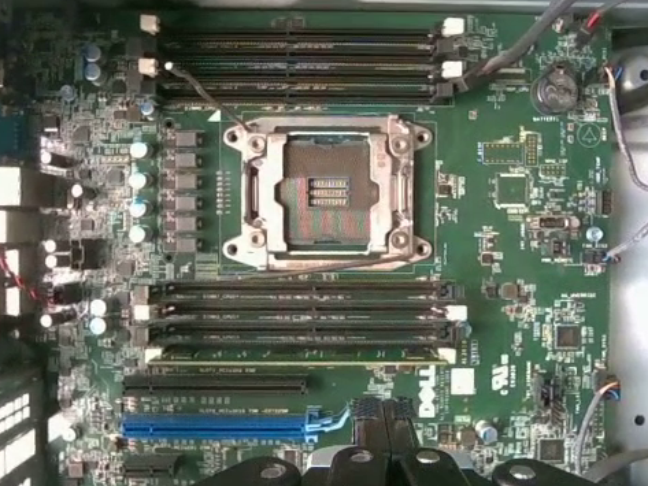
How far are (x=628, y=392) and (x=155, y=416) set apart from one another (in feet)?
0.82

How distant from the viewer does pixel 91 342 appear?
0.28 meters

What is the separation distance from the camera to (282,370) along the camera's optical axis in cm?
27.3

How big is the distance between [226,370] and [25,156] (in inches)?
5.73

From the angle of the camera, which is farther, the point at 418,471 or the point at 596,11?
the point at 596,11

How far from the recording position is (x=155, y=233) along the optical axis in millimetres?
274

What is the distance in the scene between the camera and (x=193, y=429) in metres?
0.27

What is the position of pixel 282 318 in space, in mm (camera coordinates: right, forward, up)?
(-20, 271, -38)

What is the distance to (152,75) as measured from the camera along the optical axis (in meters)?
0.26

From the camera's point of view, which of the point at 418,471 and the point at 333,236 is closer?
the point at 418,471

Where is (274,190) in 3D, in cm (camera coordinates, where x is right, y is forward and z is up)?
(-2.4, 26.7, 2.6)

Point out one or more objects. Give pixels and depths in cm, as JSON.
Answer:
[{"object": "empty processor socket", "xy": [325, 195], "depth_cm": 26.7}, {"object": "motherboard", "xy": [518, 216], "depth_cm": 26.7}]

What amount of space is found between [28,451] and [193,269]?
0.384ft

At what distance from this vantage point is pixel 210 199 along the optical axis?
272 millimetres

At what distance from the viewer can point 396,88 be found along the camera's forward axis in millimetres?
266

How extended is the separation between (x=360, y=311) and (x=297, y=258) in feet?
0.13

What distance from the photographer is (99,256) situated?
27.5 centimetres

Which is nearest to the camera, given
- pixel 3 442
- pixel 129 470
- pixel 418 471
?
pixel 418 471
